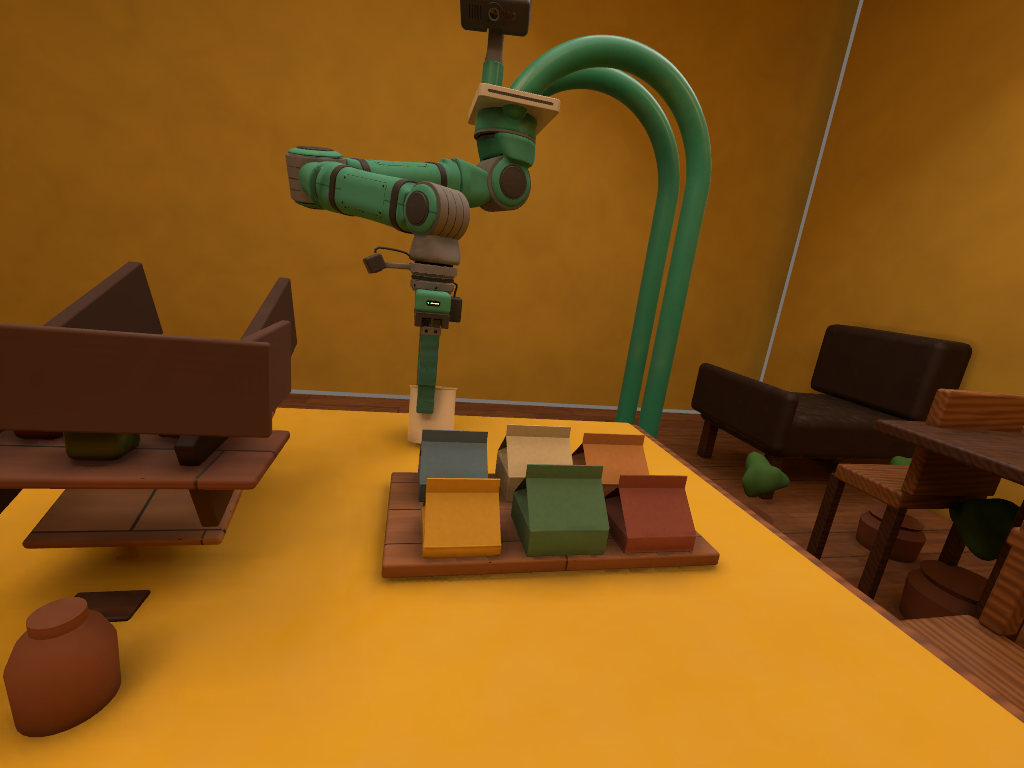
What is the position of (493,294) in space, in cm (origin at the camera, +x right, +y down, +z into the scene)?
(-14.2, -68.9, 342.0)

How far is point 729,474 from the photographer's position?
2.704 m

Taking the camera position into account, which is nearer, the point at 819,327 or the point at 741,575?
the point at 741,575

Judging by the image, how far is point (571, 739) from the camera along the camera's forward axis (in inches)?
10.79

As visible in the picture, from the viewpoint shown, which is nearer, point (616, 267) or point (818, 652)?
point (818, 652)

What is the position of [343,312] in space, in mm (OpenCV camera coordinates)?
(-1225, -520, 3228)

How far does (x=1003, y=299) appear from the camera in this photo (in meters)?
2.284

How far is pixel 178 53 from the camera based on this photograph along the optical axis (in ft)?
8.694

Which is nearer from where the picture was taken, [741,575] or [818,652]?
[818,652]

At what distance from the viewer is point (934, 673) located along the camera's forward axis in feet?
1.182

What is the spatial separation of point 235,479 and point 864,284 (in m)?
3.790

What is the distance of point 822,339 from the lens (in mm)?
3269

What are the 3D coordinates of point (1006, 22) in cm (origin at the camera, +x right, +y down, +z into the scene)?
(260.6, -190.5, 234.0)

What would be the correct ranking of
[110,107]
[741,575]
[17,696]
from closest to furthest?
[17,696], [741,575], [110,107]

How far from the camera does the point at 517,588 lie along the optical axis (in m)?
0.399

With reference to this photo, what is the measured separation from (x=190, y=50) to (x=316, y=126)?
76.2 centimetres

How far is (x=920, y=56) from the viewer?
2.737 metres

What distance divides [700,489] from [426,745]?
1.668 ft

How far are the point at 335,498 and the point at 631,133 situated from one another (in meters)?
3.620

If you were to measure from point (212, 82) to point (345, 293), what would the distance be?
4.709 feet

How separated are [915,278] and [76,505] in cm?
371.3

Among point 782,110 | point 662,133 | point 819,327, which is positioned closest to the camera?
point 662,133

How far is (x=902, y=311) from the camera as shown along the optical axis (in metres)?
2.750
